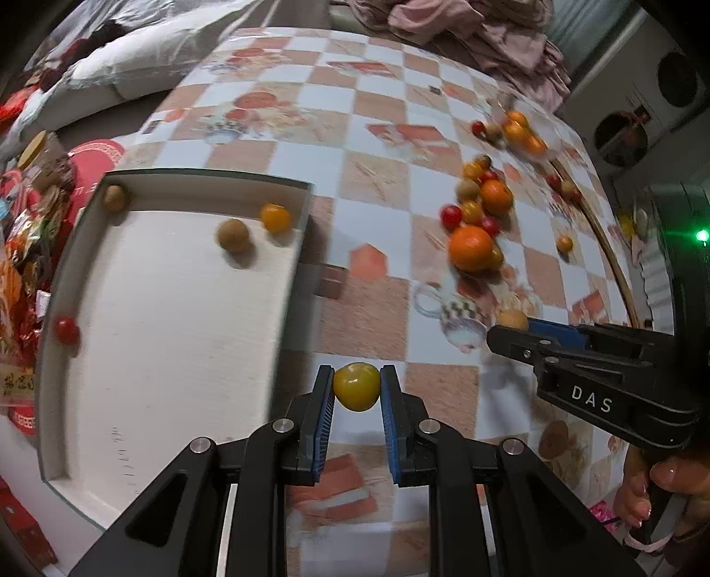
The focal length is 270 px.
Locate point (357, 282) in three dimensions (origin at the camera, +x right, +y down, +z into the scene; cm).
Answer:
(0.0, -1.5, 20.2)

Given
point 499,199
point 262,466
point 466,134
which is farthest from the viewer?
point 466,134

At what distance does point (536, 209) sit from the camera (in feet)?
0.895

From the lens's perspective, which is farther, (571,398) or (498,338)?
(498,338)

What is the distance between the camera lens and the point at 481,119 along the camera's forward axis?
30.7 cm

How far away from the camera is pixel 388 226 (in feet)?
0.723

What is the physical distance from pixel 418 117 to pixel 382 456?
0.354m

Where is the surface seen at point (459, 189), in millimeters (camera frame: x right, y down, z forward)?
(96, -108, 231)

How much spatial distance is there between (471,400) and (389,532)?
0.407ft

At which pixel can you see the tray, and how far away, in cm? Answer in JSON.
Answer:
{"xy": [178, 310], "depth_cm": 16.5}

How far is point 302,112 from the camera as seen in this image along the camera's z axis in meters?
0.242

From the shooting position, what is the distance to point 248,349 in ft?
0.554

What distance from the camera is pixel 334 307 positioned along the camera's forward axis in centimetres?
19.4

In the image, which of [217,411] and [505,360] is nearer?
[217,411]

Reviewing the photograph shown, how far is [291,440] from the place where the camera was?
74mm

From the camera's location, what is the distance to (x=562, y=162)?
33.5 cm

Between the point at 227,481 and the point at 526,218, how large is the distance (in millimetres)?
344

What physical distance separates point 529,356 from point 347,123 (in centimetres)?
27.3
